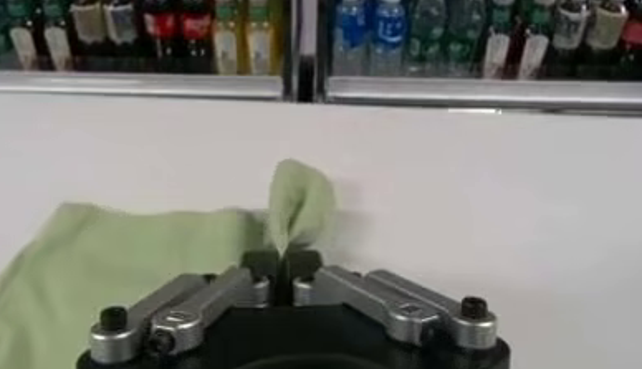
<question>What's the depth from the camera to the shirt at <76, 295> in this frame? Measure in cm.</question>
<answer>21.1 cm</answer>
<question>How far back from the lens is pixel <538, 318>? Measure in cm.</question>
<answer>20.5 cm</answer>
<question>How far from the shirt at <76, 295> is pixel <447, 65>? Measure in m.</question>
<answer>1.014 m</answer>
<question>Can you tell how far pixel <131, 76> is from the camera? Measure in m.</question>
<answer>1.076 m</answer>
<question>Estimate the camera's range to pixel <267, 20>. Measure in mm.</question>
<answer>1077 mm</answer>
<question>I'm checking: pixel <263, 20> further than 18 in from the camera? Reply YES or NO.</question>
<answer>YES</answer>
